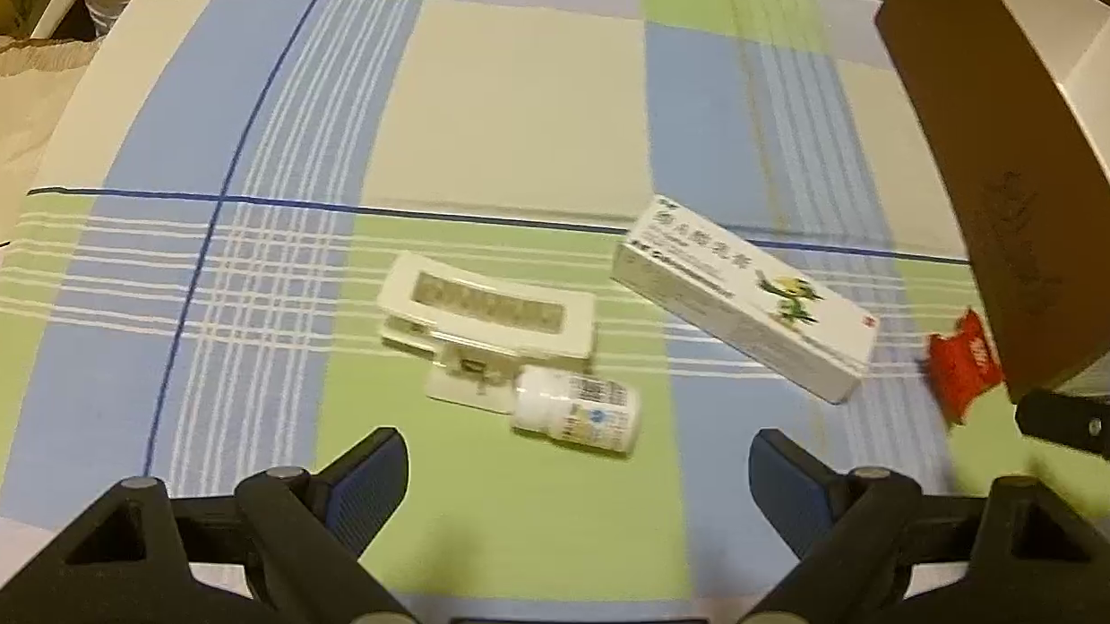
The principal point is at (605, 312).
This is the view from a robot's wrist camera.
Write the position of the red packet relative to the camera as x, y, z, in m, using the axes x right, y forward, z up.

0.190, 0.295, -0.043

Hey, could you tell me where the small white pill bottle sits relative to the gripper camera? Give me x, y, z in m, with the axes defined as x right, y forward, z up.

-0.005, 0.248, -0.047

